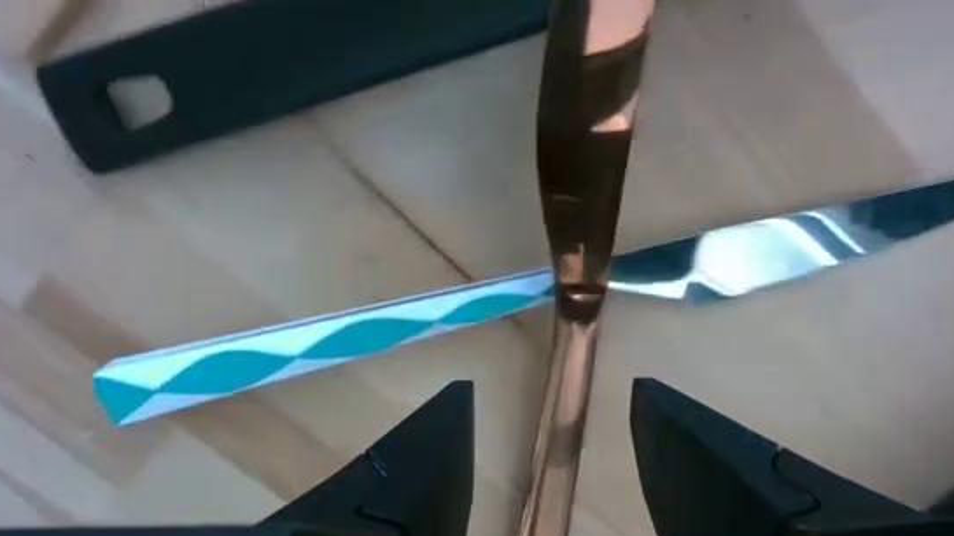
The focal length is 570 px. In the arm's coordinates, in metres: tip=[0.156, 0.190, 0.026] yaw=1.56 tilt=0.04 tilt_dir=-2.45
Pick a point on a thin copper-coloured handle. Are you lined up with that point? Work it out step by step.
Thin copper-coloured handle: pixel (576, 209)
Where the gripper would land: (557, 353)
Offset right in the image ≈ 0.002 m
Offset up in the image ≈ 0.036 m
Image right, in the arm's axes = (cos(yaw), sin(yaw)) = (cos(1.56), sin(1.56)) = (0.011, 1.000)
Image up, in the arm's axes = (-sin(yaw), cos(yaw)) = (-1.000, 0.011)
Move = offset right × image right + offset up × image up = 0.002 × (0.011, 1.000) + 0.036 × (-1.000, 0.011) = (-0.036, 0.002) m
Goal = tip + move = (0.156, 0.190) + (-0.036, 0.002) = (0.120, 0.192) m
Length of the move = √((-0.036)² + 0.002²) = 0.036 m
Lined up (within 0.02 m)? 0.036 ≥ 0.02, so no
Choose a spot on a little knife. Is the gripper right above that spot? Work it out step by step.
Little knife: pixel (303, 342)
Where the gripper would land: (557, 353)
Offset right in the image ≈ -0.059 m
Offset up in the image ≈ 0.004 m
Image right, in the arm's axes = (cos(yaw), sin(yaw)) = (cos(1.56), sin(1.56)) = (0.011, 1.000)
Image up, in the arm's axes = (-sin(yaw), cos(yaw)) = (-1.000, 0.011)
Move = offset right × image right + offset up × image up = -0.059 × (0.011, 1.000) + 0.004 × (-1.000, 0.011) = (-0.005, -0.059) m
Goal = tip + move = (0.156, 0.190) + (-0.005, -0.059) = (0.151, 0.131) m
Length of the move = √((-0.005)² + (-0.059)²) = 0.059 m
Lined up (within 0.02 m)? 0.059 ≥ 0.02, so no
